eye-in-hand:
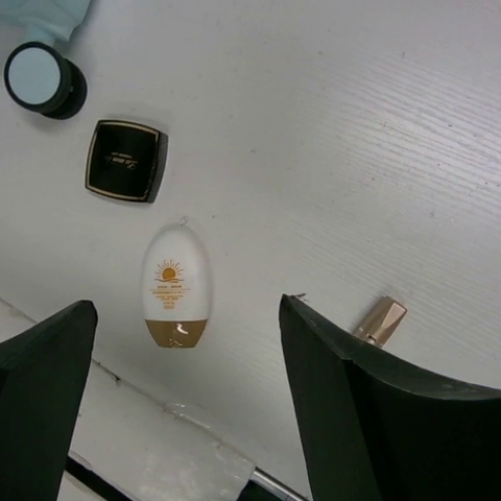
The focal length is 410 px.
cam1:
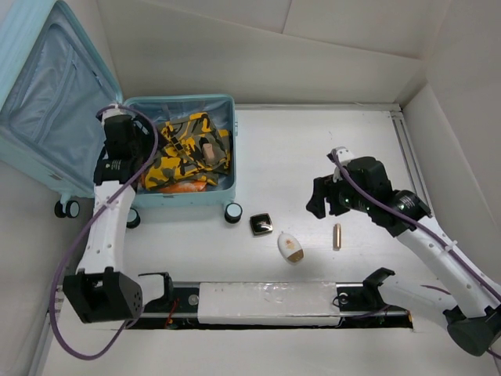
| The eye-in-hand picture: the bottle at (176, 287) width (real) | 5.9cm. |
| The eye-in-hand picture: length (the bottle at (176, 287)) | 10.5cm. |
